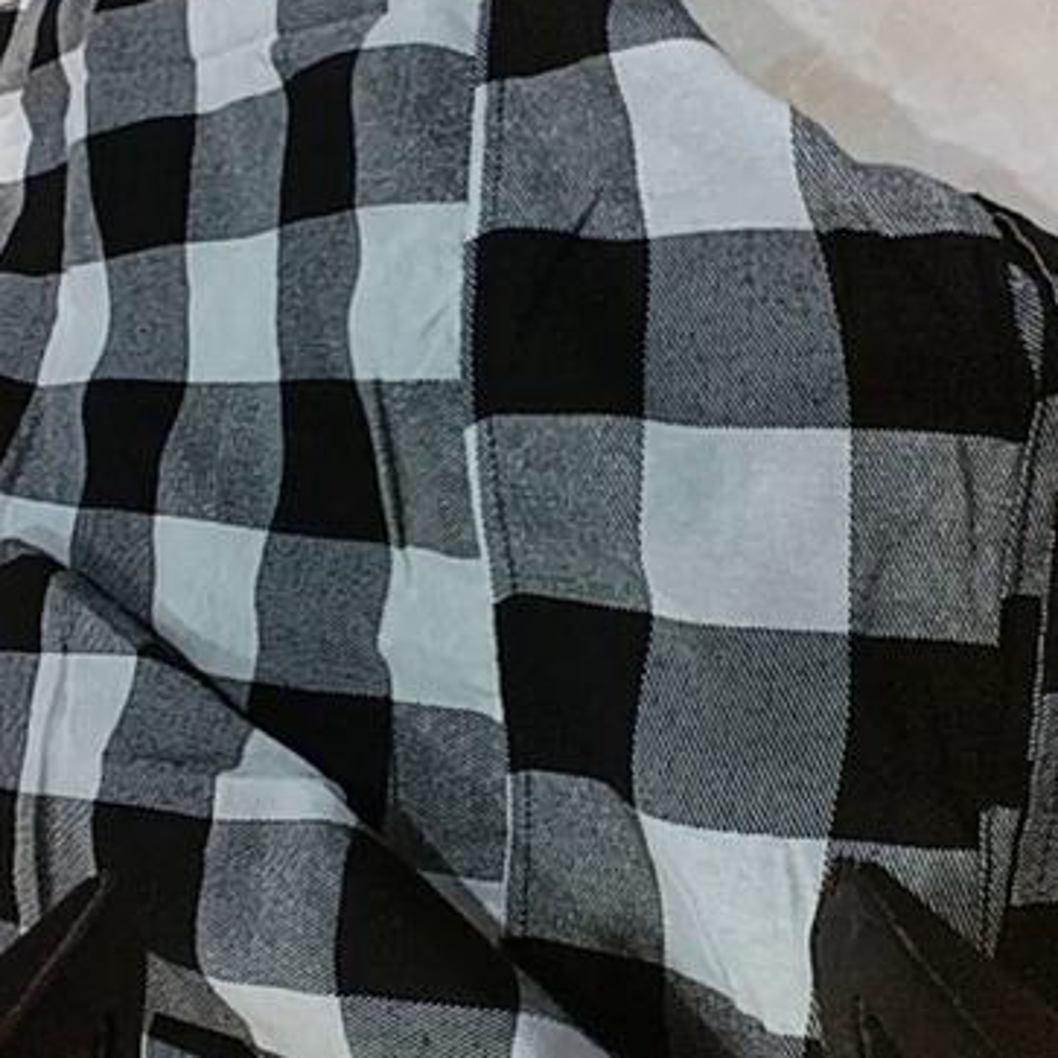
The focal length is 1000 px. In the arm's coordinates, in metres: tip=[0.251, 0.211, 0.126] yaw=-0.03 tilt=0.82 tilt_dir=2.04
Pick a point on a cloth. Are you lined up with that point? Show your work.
Cloth: at (362, 461)
Where the gripper would land if lowered vertically: (702, 815)
Error right in the image ≈ -0.080 m
Error up in the image ≈ 0.080 m
Image right, in the arm's axes = (cos(yaw), sin(yaw)) = (cos(-0.03), sin(-0.03)) = (1.000, -0.030)
Image up, in the arm's axes = (-sin(yaw), cos(yaw)) = (0.030, 1.000)
Move = error right × image right + error up × image up = -0.080 × (1.000, -0.030) + 0.080 × (0.030, 1.000) = (-0.078, 0.082) m
Target = tip + move = (0.251, 0.211) + (-0.078, 0.082) = (0.173, 0.293) m
Length of the move = √((-0.078)² + 0.082²) = 0.113 m
Lined up (within 0.02 m)? 0.113 ≥ 0.02, so no
